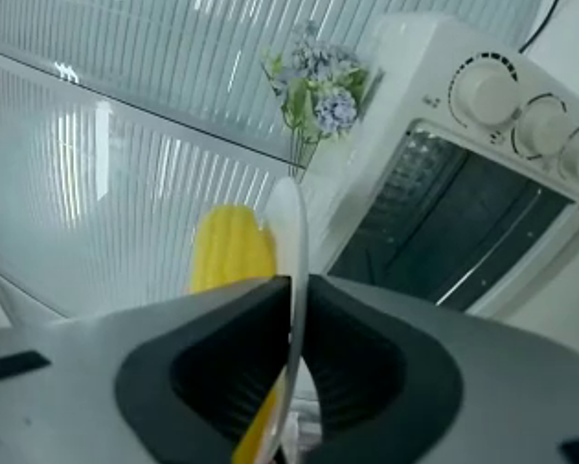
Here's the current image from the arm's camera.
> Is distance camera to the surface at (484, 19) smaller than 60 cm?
yes
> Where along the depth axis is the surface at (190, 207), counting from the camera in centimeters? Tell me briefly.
About 61.3 cm.
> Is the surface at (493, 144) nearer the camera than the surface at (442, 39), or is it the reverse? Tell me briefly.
The closer one is the surface at (442, 39).
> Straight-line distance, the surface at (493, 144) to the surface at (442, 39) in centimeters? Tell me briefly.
Around 8.9 cm.
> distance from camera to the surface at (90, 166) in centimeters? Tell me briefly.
About 57.5 cm.
